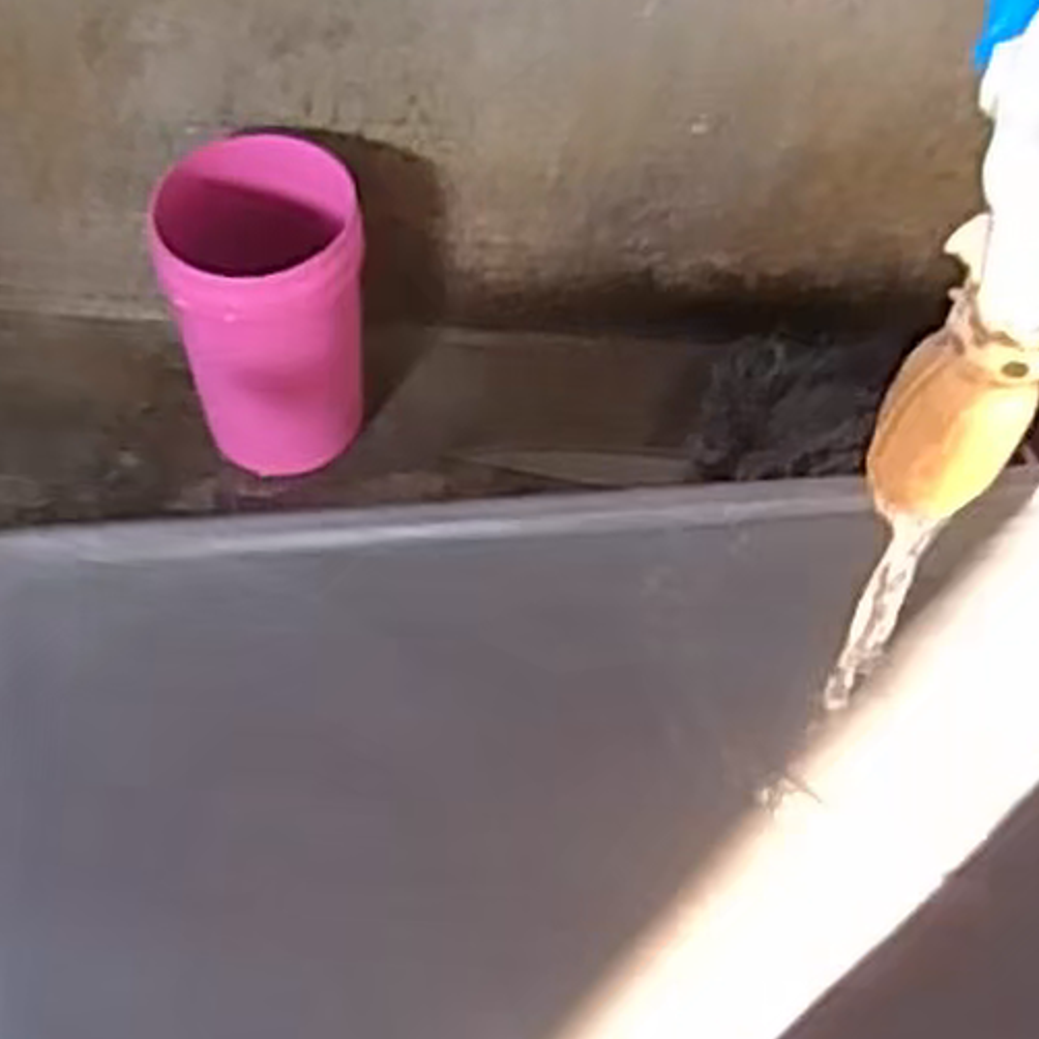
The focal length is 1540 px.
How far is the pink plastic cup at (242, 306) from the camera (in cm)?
70.6
